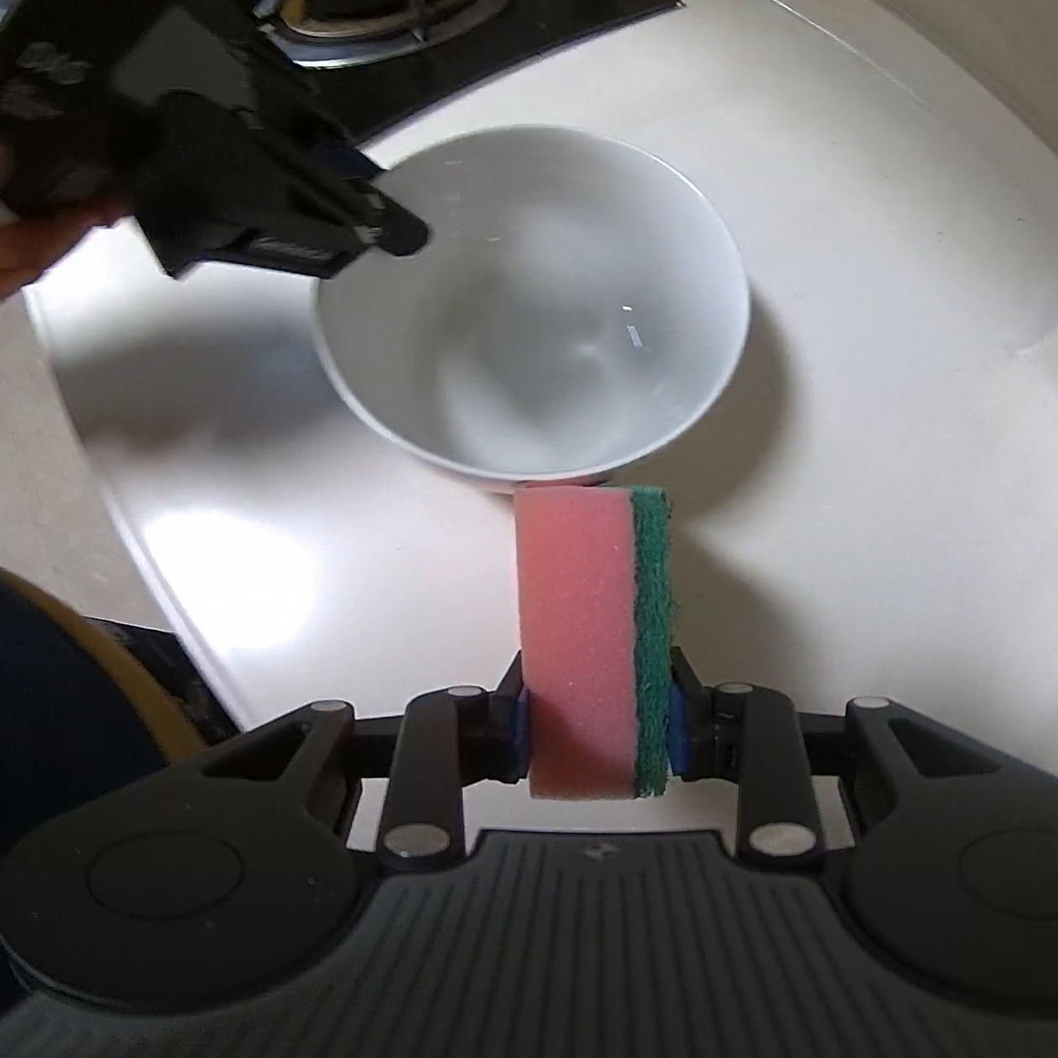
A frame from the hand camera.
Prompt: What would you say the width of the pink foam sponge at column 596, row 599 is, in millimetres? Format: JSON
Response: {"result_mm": 28}

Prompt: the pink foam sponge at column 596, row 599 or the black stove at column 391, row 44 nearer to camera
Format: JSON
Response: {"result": "pink foam sponge"}

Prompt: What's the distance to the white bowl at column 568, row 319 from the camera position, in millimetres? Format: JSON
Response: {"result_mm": 273}

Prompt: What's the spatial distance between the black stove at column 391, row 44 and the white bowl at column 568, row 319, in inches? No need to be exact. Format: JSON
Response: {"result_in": 10}

